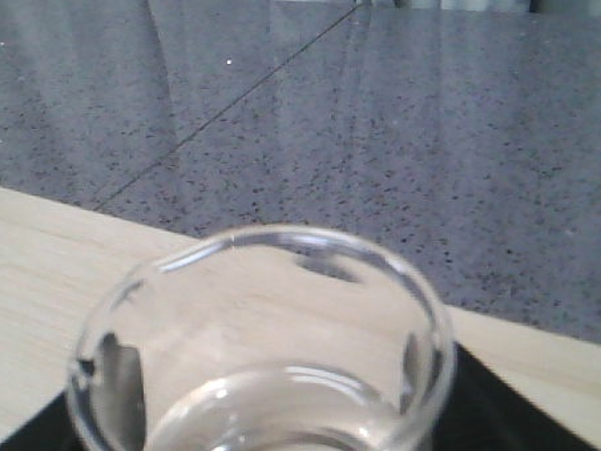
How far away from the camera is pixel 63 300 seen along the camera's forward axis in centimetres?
18.4

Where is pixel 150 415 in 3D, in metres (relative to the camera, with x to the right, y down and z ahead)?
(-0.024, 0.030, 0.104)

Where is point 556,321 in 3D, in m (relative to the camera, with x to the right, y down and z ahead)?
(0.074, 0.028, 0.194)

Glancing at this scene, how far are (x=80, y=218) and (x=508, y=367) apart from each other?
144 mm

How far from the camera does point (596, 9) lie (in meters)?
0.442

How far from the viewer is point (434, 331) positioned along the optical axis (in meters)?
0.120

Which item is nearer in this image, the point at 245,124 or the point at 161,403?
the point at 161,403

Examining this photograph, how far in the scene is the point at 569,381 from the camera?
149mm

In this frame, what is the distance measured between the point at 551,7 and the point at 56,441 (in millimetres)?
462

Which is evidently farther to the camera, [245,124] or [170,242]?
[245,124]

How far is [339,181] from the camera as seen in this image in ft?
0.889

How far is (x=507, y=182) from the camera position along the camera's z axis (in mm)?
262

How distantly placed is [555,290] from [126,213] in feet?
0.524

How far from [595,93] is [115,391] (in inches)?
11.93

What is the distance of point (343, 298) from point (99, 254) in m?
0.112

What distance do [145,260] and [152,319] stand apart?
0.096 meters

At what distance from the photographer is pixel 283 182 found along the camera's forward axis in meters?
0.273

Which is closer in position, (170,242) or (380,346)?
(380,346)

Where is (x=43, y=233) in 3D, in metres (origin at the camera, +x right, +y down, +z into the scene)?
(-0.085, 0.003, 0.214)

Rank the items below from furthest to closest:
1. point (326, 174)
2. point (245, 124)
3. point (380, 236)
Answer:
1. point (245, 124)
2. point (326, 174)
3. point (380, 236)

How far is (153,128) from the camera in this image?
1.081ft

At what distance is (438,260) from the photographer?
0.221m

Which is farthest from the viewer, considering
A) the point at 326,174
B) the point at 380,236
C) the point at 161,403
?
the point at 326,174
